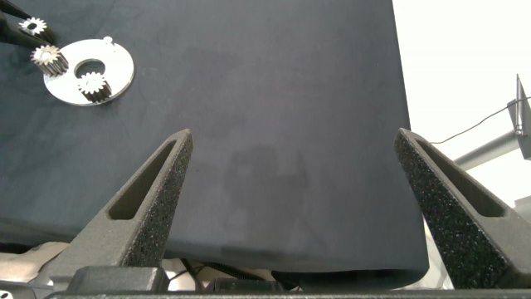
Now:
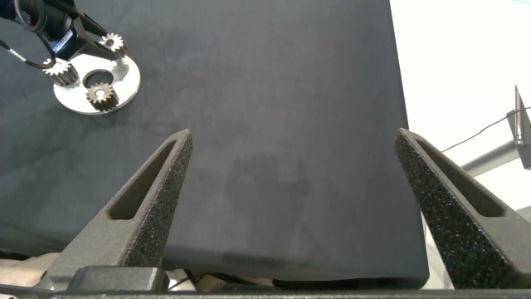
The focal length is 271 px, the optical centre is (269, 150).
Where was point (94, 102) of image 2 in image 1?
[86, 93]
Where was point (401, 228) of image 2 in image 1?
[401, 220]
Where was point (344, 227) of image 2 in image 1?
[344, 219]
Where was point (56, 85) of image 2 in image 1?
[45, 75]
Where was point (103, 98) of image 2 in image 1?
[95, 89]
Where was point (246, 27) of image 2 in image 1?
[243, 15]
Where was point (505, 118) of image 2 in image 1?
[506, 108]
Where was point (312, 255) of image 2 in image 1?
[311, 248]
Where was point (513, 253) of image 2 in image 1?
on the gripper
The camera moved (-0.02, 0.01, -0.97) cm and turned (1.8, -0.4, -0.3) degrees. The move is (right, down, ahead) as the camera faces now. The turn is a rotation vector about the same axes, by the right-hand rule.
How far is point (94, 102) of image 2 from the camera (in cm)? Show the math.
In image 1: (86, 93)
Lens distortion: small
Corrected for the turn = (86, 93) rotated by (-1.8, 0.4, 0.3) degrees = (90, 101)
Shift in x = 90 - 94 = -4 px, too small to triangulate
Depth ~ 42.3 cm
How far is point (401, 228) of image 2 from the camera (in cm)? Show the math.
In image 1: (401, 220)
Lens distortion: small
Corrected for the turn = (401, 220) rotated by (-1.8, 0.4, 0.3) degrees = (404, 230)
Shift in x = 404 - 401 = 3 px, too small to triangulate
Depth ~ 42.8 cm
